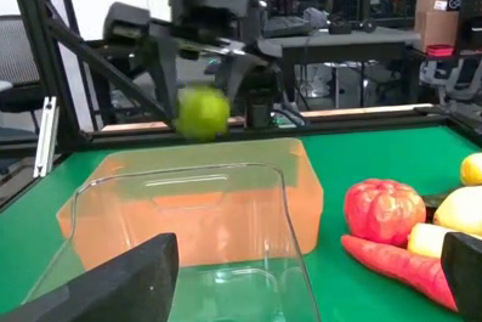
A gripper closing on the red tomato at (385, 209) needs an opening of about 0.079 m.
